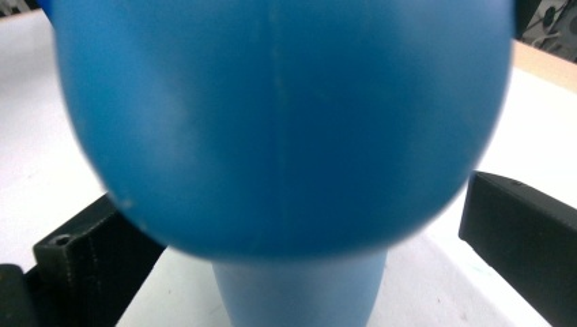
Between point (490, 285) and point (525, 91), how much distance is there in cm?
19.8

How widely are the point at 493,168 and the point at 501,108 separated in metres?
0.071

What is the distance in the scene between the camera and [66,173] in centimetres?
22.1

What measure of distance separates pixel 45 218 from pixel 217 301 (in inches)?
5.32

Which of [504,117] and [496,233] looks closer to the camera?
[496,233]

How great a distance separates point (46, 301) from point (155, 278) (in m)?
0.120

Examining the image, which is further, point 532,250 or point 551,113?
point 551,113

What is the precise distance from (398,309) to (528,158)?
0.154m

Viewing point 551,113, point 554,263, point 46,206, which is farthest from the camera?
point 551,113

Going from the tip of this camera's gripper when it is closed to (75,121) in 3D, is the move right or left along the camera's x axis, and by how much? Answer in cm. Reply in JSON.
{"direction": "left", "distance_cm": 19.6}

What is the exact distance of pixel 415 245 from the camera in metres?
0.172

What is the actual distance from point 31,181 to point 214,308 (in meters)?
0.176

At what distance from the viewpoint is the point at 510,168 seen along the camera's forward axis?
0.680 ft

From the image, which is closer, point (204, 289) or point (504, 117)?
point (204, 289)

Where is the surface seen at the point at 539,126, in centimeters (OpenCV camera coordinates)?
(20.0, -3.0, 23.4)

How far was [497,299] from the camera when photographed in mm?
151

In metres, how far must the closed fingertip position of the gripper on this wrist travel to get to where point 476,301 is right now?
0.116

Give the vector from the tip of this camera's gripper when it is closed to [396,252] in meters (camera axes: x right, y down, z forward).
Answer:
(0.054, 0.045, 0.058)

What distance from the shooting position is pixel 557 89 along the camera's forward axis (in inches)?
10.34

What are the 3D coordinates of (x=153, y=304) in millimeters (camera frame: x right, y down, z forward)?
(-72, 75, 157)

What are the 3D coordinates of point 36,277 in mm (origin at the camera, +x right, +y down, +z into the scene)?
(-48, 22, 56)

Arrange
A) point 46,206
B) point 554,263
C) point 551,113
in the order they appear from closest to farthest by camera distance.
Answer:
point 554,263 < point 46,206 < point 551,113

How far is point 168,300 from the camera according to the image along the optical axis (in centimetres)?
15.8

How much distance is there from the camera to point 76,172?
0.222 metres

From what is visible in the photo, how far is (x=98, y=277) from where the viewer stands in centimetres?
6.3

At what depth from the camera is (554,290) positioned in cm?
6.7

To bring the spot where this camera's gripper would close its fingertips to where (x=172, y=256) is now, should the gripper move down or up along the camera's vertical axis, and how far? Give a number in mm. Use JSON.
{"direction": "down", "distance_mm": 49}
